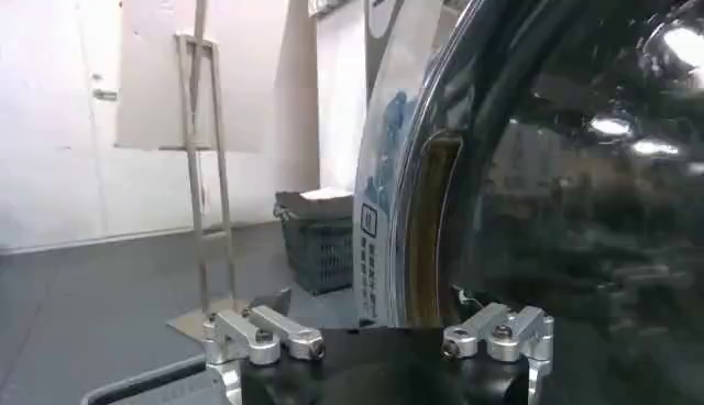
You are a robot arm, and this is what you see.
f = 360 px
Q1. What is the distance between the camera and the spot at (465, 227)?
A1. 0.260 metres

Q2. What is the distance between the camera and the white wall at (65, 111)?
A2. 2.406 metres

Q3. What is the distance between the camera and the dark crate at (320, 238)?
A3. 1.605 metres

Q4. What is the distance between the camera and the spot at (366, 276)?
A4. 0.280 metres

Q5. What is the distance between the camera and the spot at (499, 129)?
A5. 0.230 metres

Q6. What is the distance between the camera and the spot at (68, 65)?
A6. 2.373 metres

